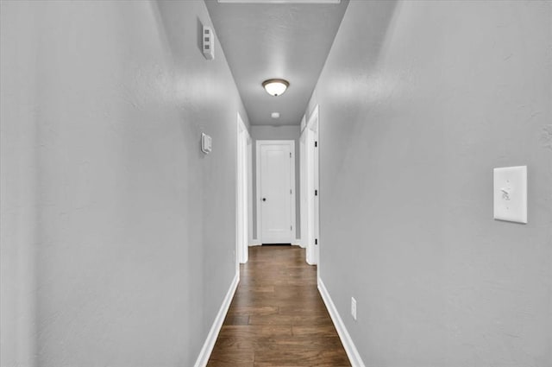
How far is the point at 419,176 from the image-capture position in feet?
3.50

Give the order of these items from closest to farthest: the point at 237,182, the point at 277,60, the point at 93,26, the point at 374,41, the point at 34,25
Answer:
the point at 34,25 < the point at 93,26 < the point at 374,41 < the point at 277,60 < the point at 237,182

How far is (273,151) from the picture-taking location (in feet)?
19.1

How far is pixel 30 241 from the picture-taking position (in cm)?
60

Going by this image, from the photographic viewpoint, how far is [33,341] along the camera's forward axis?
61cm

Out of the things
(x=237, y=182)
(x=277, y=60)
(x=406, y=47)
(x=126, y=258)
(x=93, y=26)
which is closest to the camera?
(x=93, y=26)

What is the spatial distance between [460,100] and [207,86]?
166 centimetres

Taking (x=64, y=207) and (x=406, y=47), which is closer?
(x=64, y=207)

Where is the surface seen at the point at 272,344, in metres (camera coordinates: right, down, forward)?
(-0.02, 1.18, 2.16)

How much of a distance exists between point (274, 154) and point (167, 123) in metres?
4.52

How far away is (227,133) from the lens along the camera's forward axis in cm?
293

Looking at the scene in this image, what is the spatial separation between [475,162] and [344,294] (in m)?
1.65

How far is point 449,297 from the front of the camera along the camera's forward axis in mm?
891

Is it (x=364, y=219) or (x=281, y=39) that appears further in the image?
(x=281, y=39)

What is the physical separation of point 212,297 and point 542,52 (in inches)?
86.7

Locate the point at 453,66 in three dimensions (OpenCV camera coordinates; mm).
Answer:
(516, -339, 854)

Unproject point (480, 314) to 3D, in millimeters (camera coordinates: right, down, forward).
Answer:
(534, 342, 765)

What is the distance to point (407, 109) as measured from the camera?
1.16 m

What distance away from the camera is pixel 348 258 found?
2.08m

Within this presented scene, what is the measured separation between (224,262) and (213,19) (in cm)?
202

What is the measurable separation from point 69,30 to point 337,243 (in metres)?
2.18

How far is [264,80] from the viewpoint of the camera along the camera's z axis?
3.46m
